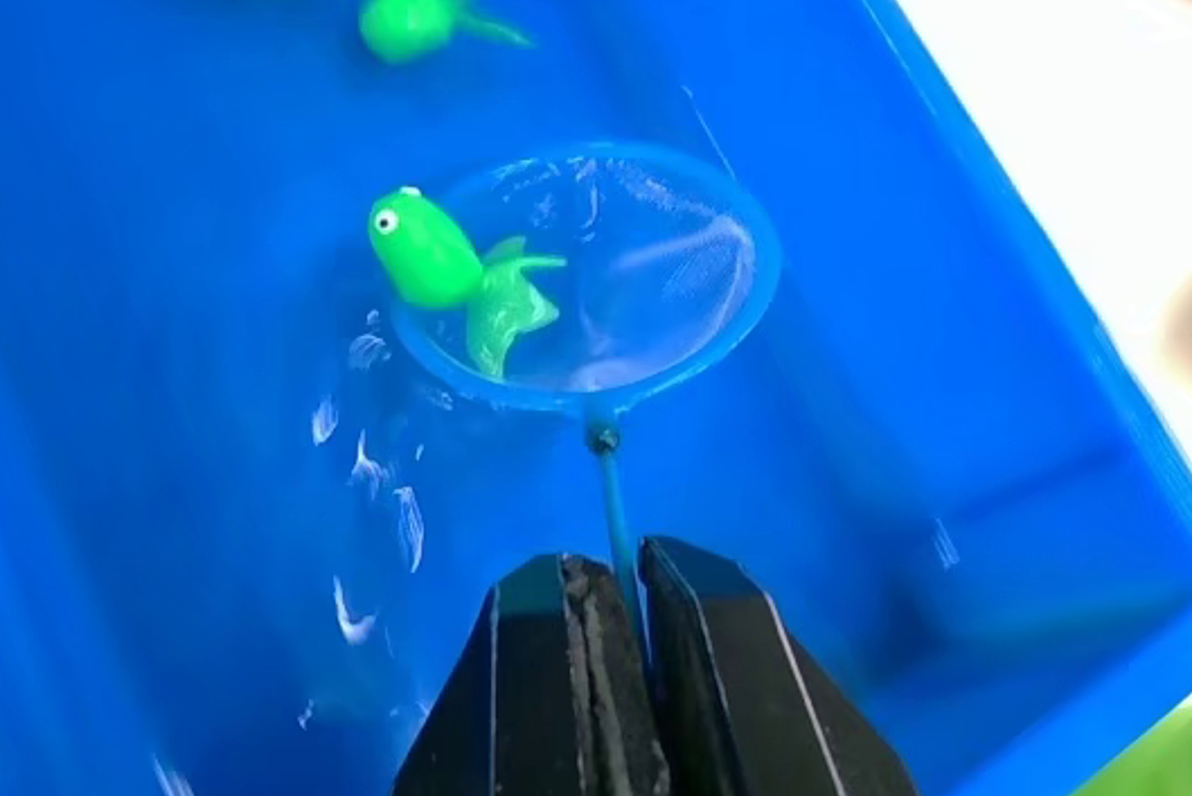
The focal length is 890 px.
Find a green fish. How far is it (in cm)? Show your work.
Location: (424, 249)
Endpoints: (390, 194), (536, 328)
Size in the image = √((536 − 390)² + (328 − 194)²) = 198 px
Real size ≈ 3.7 cm
Depth = focal length × real size ÷ size in the image = 890 × 3.7 ÷ 198 = 16.6 cm
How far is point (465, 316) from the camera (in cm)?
17.1
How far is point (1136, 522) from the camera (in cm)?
16.8
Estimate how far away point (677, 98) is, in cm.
22.0
